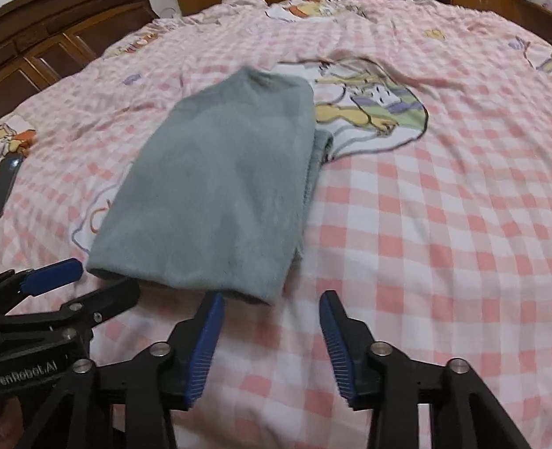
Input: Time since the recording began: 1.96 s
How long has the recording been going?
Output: The recording has been going for 1.96 s.
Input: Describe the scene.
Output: A folded grey cloth lies on a pink and white checked bedspread decorated with cartoon patches. Black gripper parts with blue tips reach in from the bottom and left edges. Part of a brown wooden panel shows at the top left.
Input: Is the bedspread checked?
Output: Yes, it has a pink and white checked pattern.
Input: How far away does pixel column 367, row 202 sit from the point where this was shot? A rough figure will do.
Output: 182 mm
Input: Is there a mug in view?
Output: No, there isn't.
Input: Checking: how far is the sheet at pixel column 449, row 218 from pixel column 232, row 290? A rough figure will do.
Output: 158 mm
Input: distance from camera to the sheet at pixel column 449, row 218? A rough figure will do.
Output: 169 mm
